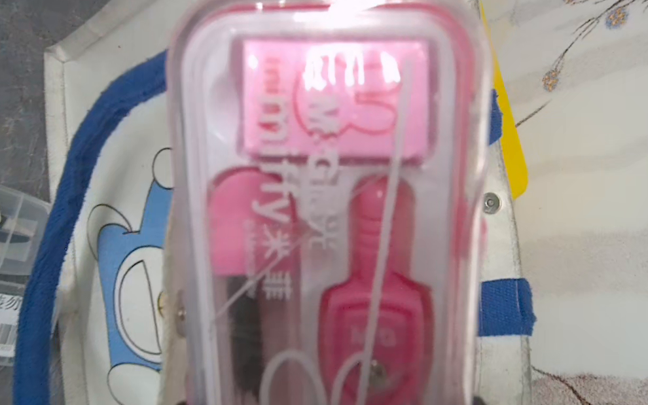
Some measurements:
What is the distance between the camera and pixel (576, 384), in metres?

0.404 metres from the camera.

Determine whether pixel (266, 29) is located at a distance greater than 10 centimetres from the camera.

no

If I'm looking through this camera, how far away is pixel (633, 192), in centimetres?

Pixel (633, 192) sits about 41.7 centimetres away.

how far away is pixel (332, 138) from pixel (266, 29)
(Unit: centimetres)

1.9 centimetres or so.

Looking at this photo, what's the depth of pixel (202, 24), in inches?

The camera is 2.7 inches from pixel (202, 24).

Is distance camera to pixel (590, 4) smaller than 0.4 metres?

no

